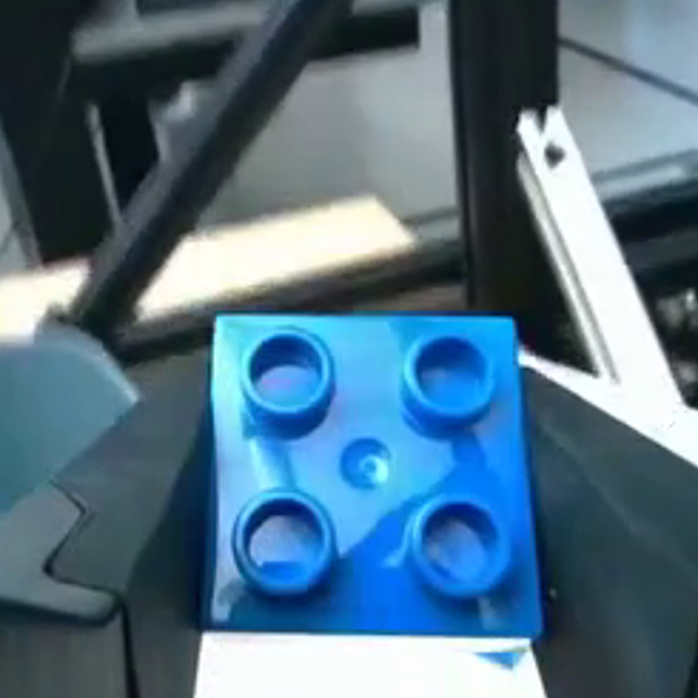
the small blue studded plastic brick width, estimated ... 1.2 in
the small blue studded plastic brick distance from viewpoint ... 3.4 in
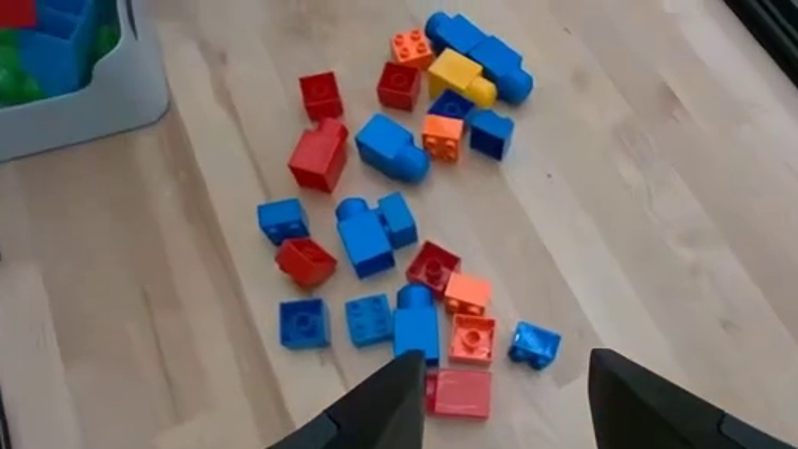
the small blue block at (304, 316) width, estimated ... 1.4 in
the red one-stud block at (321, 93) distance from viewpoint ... 17.1 in
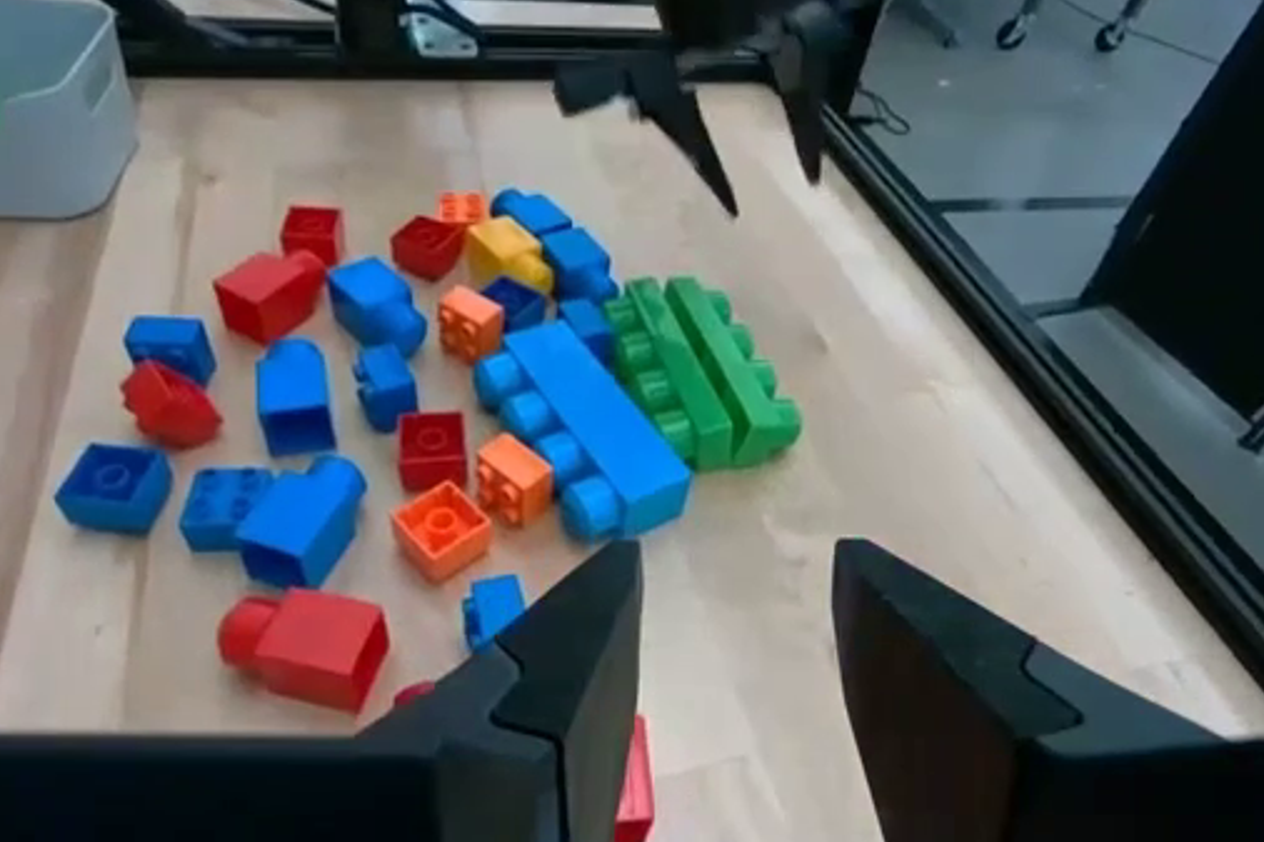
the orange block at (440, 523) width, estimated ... 1.4 in
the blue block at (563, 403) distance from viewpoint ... 16.0 in
